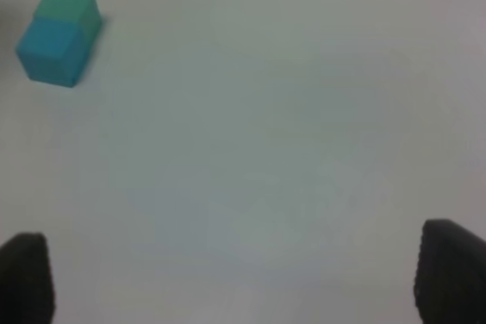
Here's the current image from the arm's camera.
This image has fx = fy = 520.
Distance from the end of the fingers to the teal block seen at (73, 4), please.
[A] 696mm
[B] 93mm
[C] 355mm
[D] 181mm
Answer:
C
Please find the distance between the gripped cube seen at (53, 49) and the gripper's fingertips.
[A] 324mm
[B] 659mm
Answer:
A
